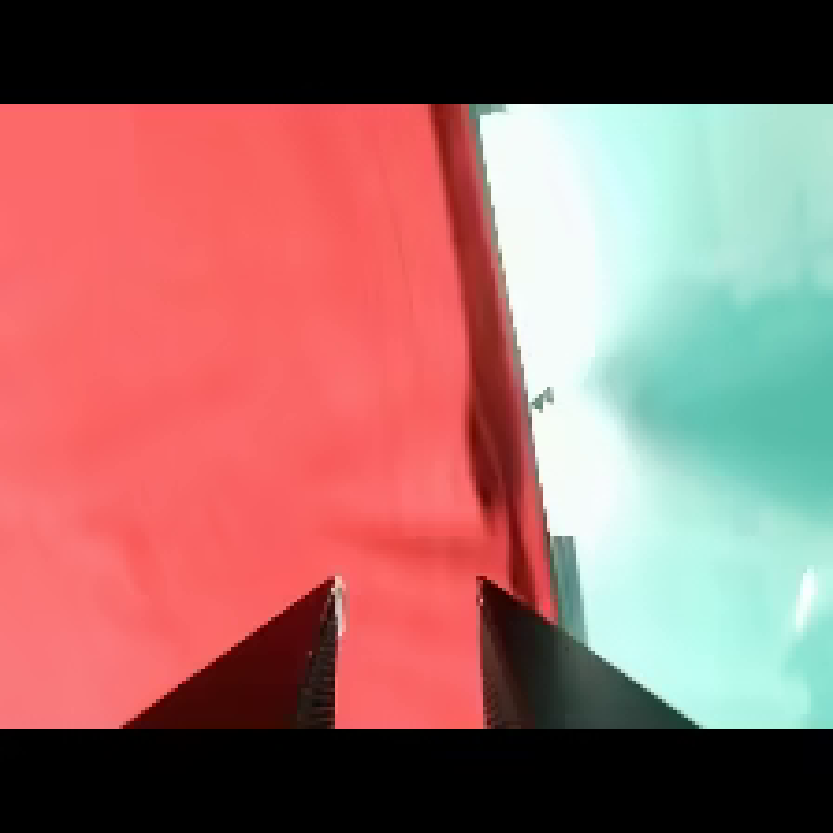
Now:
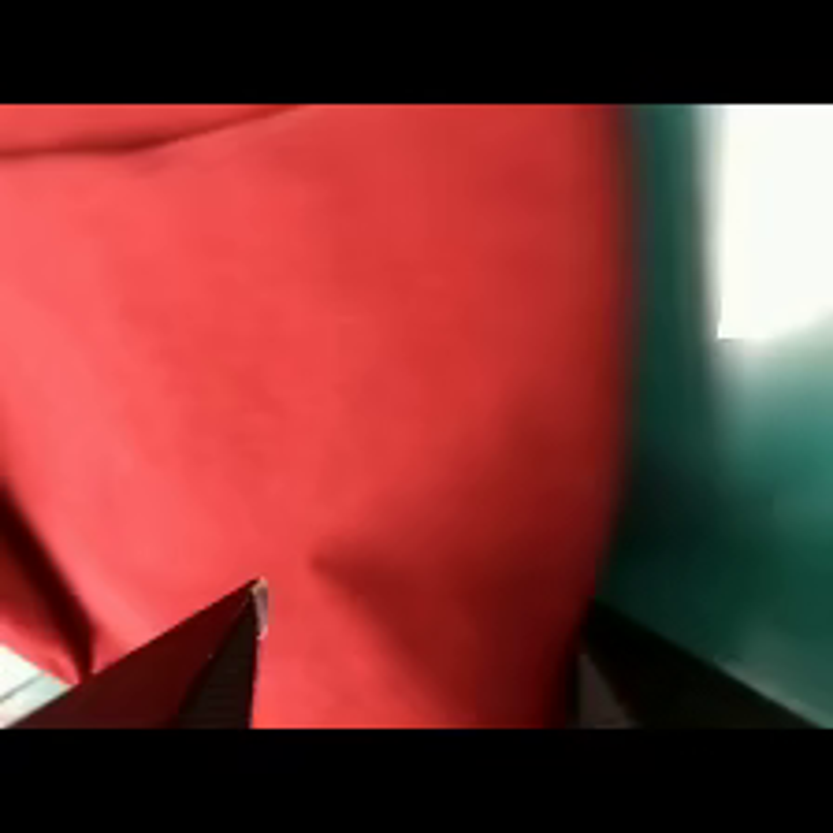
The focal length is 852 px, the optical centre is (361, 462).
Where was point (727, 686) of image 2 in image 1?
on the gripper
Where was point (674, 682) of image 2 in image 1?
on the gripper
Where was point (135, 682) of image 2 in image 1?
on the gripper
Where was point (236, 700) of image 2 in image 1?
on the gripper
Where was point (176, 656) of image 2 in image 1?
on the gripper
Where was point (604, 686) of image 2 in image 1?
on the gripper
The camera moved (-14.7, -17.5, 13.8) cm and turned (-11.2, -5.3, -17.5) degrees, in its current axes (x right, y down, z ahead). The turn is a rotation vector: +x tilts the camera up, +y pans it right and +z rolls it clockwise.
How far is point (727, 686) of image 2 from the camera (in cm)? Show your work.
In image 1: it moves with the camera, so can't triangulate
Estimated depth ≈ 13.6 cm
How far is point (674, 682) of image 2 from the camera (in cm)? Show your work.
In image 1: it moves with the camera, so can't triangulate
Estimated depth ≈ 13.9 cm
